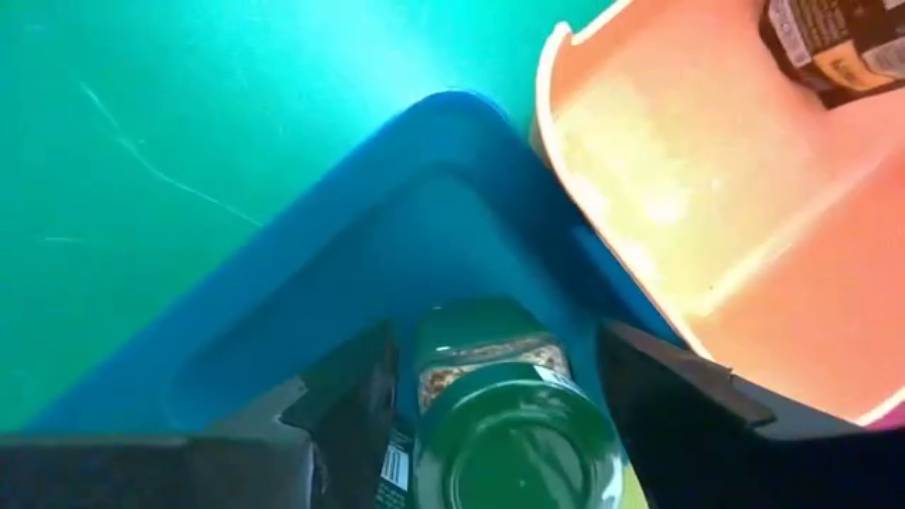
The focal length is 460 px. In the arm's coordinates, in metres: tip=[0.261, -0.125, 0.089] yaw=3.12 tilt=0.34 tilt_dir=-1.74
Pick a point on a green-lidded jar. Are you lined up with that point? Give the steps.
Green-lidded jar: pixel (516, 433)
Where the gripper would land: (468, 292)
Error right in the image ≈ 0.001 m
Error up in the image ≈ -0.019 m
Image right, in the arm's axes = (cos(yaw), sin(yaw)) = (cos(3.12), sin(3.12)) = (-1.000, 0.022)
Image up, in the arm's axes = (-sin(yaw), cos(yaw)) = (-0.022, -1.000)
Move = error right · image right + error up · image up = 0.001 · (-1.000, 0.022) + (-0.019) · (-0.022, -1.000) = (-0.001, 0.019) m
New position = tip + move = (0.261, -0.125) + (-0.001, 0.019) = (0.260, -0.106) m
Distance to move = √((-0.001)² + 0.019²) = 0.019 m
Lined up (within 0.02 m)? 0.019 < 0.02, so yes
